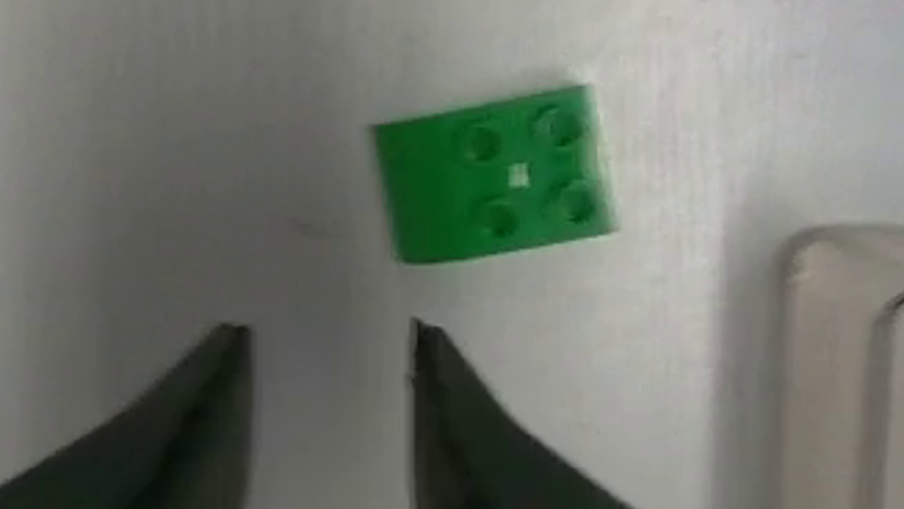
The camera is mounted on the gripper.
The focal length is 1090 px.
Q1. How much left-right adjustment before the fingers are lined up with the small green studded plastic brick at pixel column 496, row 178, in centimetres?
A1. 3.1 centimetres right.

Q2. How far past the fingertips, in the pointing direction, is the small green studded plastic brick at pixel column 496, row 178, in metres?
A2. Around 0.069 metres.

